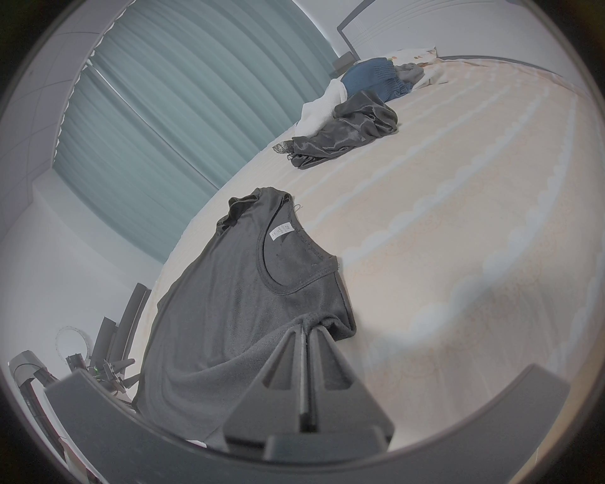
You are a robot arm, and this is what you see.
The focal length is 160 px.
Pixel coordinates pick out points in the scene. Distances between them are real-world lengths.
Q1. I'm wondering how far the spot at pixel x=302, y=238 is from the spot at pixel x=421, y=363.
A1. 16.1 cm

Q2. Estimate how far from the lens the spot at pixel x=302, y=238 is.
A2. 19.3 cm

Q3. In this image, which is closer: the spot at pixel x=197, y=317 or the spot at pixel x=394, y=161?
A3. the spot at pixel x=394, y=161

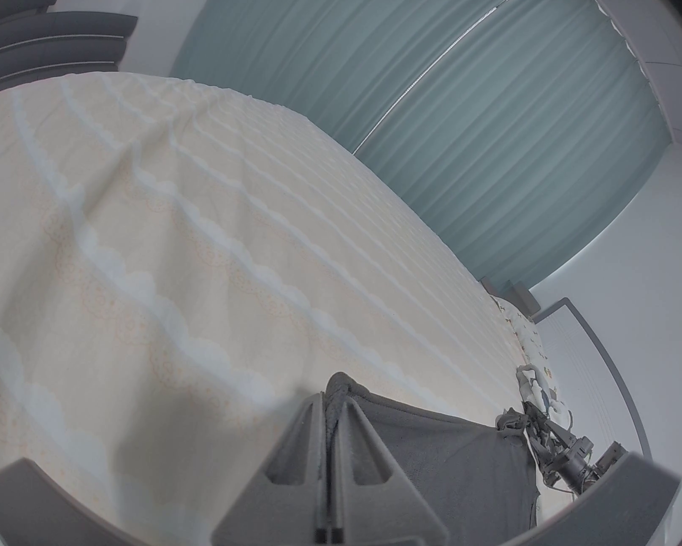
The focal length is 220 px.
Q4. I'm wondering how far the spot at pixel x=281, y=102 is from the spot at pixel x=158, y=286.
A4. 157.5 cm

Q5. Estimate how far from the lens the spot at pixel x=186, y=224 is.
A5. 13.7 cm

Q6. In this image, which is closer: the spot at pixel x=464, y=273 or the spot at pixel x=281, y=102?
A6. the spot at pixel x=464, y=273

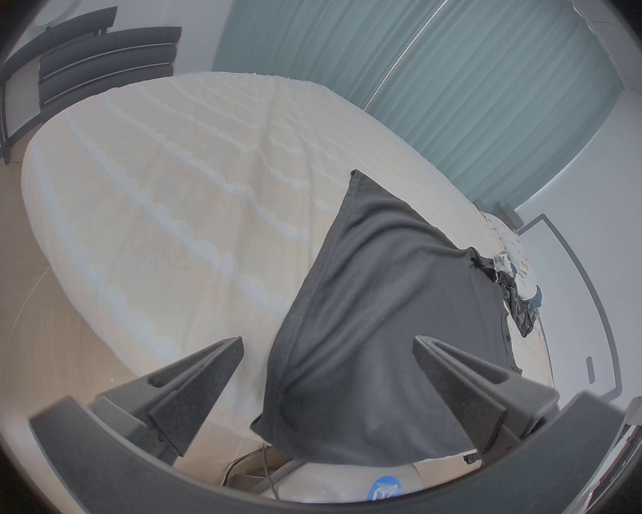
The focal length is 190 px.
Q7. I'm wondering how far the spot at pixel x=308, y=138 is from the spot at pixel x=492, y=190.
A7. 193.7 cm

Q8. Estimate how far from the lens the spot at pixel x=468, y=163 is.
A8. 122.3 cm

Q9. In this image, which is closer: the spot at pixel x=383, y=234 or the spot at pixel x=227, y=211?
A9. the spot at pixel x=227, y=211

